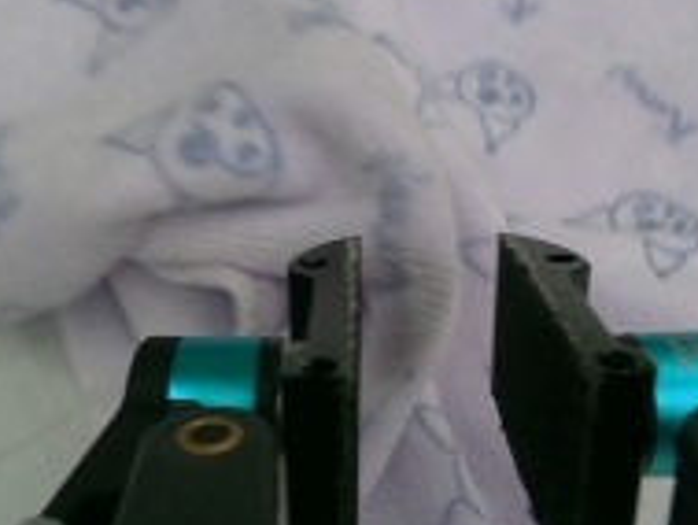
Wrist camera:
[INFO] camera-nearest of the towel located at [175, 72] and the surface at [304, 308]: The surface at [304, 308].
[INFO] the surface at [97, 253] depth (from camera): 159 mm.
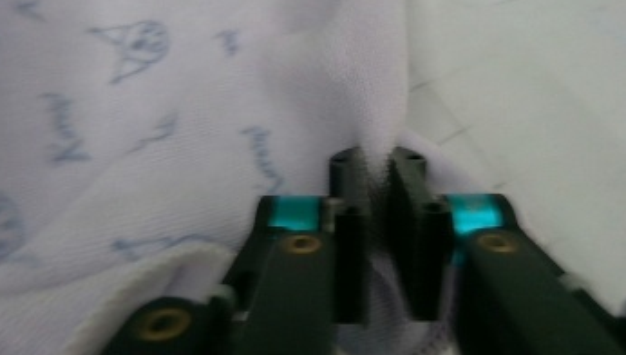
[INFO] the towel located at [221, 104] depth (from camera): 116 mm.
